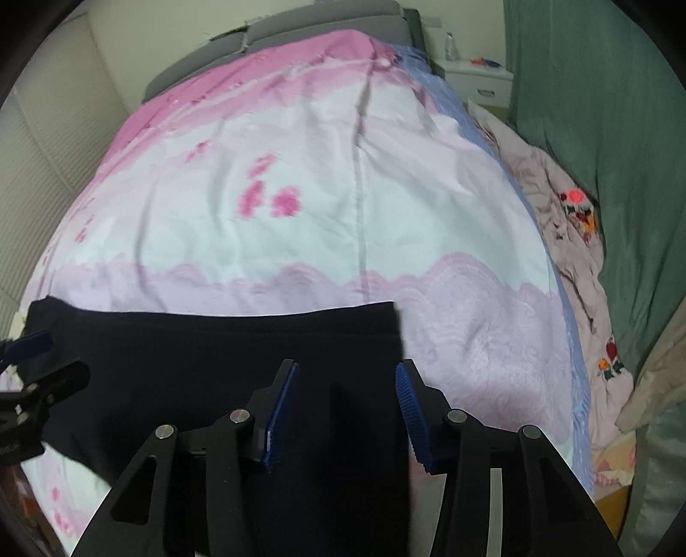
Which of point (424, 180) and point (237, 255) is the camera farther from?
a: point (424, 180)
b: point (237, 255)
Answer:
b
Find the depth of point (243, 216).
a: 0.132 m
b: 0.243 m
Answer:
b
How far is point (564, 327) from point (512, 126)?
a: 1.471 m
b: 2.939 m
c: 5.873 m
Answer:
a
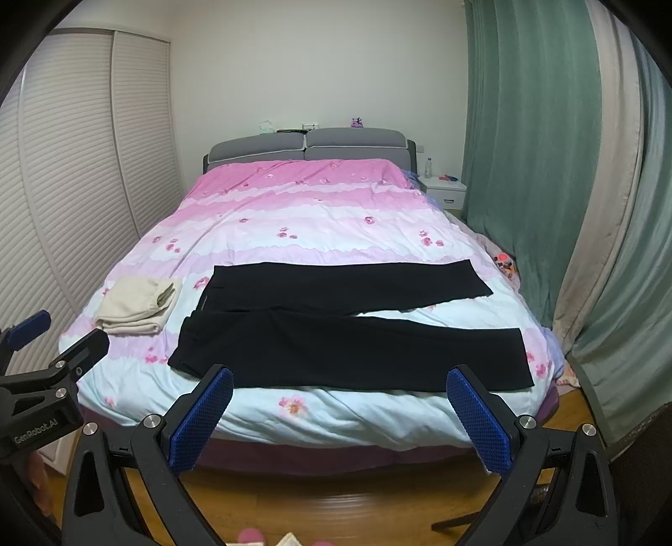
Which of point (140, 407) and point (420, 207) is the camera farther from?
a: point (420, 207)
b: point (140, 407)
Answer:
a
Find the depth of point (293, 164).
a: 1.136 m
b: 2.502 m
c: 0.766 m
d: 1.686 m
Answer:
d
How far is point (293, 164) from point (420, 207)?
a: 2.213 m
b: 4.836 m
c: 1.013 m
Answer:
c
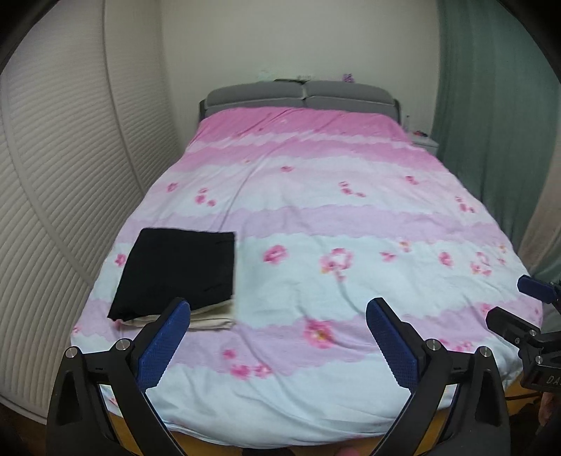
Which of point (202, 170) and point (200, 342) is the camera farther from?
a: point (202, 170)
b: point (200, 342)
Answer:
a
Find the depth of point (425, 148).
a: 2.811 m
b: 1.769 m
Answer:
b
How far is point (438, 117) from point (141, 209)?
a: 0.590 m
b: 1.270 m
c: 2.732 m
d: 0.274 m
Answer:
c
